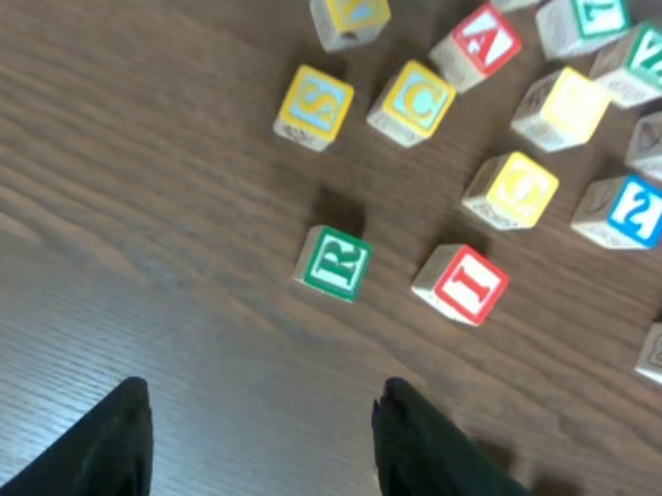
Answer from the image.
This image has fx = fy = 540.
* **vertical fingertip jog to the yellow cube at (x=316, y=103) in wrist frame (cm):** 0.6 up
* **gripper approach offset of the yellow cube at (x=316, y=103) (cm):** 19.3
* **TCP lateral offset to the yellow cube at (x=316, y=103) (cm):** 2.8 to the right
